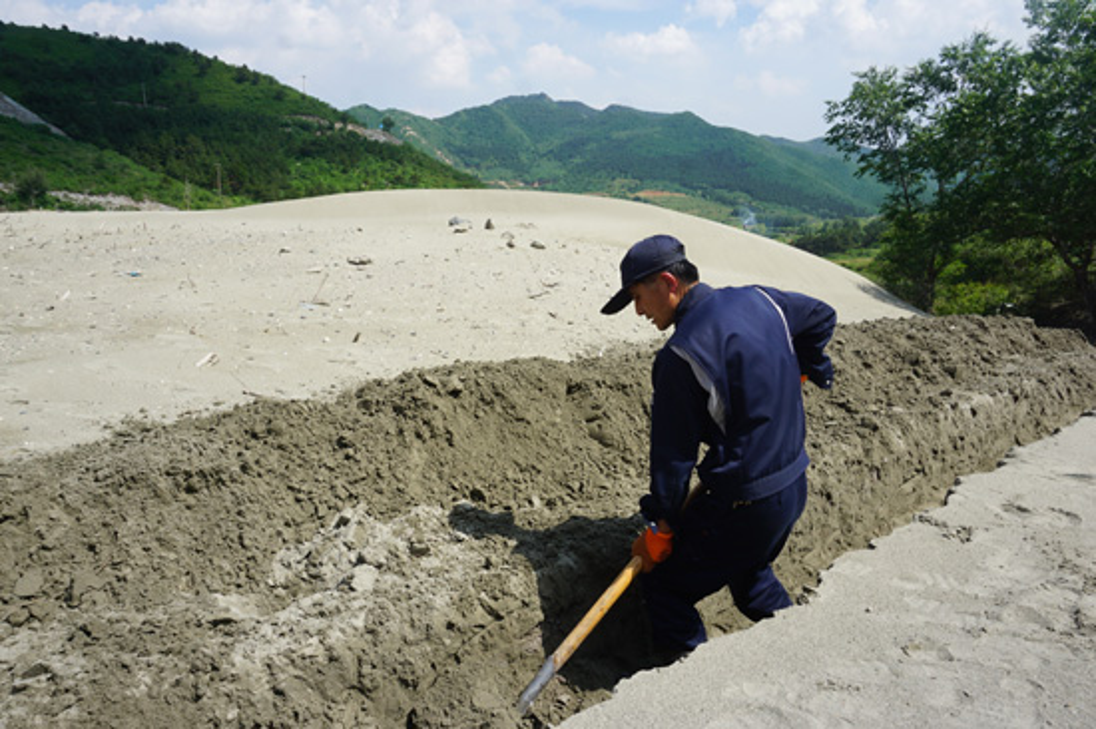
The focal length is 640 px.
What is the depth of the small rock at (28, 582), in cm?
291.4
